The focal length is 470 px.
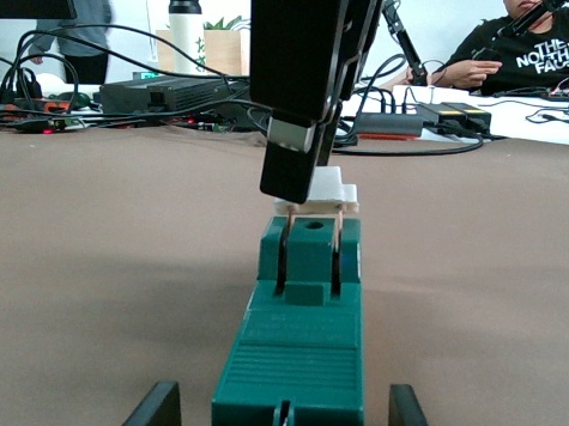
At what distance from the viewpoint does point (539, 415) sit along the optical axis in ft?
0.503

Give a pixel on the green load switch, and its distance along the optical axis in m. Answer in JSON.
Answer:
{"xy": [291, 353], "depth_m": 0.148}

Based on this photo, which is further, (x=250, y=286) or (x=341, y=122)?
(x=341, y=122)

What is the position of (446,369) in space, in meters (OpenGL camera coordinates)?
(0.065, -0.063, -0.179)

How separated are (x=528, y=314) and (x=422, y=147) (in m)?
0.371

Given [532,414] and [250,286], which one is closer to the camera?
[532,414]

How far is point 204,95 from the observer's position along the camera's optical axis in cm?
76.3

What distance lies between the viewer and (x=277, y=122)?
173mm

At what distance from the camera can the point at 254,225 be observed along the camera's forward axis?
32.9 centimetres

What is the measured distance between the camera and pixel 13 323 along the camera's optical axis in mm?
220

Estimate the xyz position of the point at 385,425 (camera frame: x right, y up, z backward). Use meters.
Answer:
(0.035, -0.074, -0.153)

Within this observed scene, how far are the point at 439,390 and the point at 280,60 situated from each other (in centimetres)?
13.2

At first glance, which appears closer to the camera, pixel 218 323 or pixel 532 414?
pixel 532 414

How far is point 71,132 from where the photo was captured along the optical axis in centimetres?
66.8

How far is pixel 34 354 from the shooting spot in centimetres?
19.8

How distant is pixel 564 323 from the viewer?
0.676 ft

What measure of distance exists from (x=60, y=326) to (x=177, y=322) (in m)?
0.053

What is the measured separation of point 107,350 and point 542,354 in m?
0.185
